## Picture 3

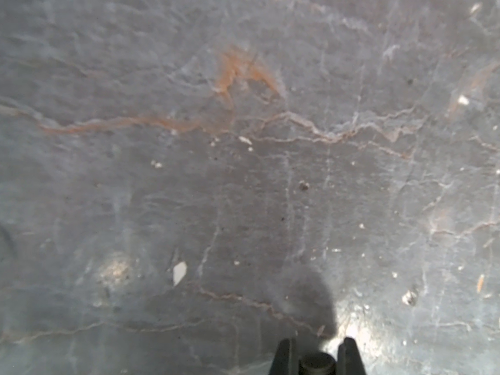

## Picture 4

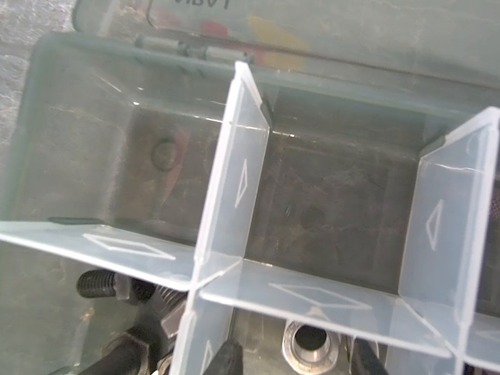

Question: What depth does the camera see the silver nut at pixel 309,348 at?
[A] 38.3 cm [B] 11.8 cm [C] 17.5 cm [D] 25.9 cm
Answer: [B]

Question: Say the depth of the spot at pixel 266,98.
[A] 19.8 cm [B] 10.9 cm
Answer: [B]

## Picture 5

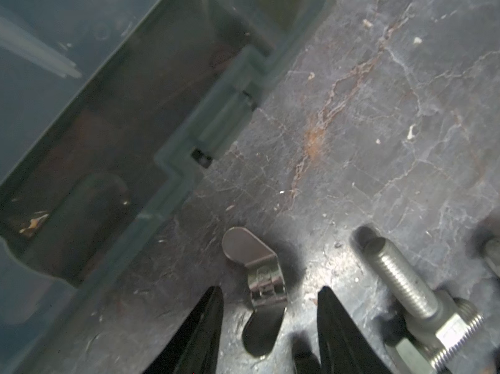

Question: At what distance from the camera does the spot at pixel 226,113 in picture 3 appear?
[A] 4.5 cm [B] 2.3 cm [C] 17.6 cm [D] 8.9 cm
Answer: [D]

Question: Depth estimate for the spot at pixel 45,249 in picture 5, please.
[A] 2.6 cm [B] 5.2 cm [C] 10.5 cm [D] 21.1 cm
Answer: [C]

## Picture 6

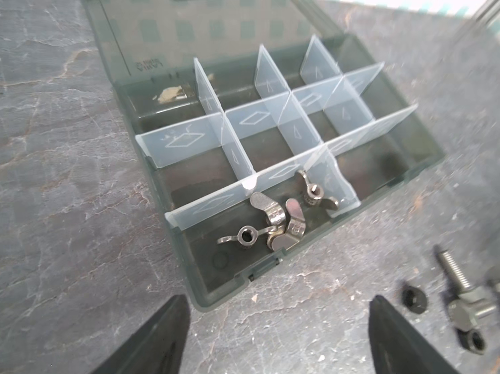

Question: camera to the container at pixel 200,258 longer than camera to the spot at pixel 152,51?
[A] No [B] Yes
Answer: [A]

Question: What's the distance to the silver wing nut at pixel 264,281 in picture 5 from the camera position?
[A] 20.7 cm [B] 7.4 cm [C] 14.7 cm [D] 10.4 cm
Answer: [D]

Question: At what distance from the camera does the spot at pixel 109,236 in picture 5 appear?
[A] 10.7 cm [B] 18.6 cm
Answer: [A]

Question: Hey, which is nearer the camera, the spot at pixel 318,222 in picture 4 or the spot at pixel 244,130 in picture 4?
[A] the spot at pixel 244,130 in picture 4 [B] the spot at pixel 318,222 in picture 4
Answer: [A]

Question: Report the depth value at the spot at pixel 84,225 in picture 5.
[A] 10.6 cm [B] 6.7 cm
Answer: [A]

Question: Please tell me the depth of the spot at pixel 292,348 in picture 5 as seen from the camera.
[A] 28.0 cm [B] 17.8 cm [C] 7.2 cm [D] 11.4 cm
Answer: [D]

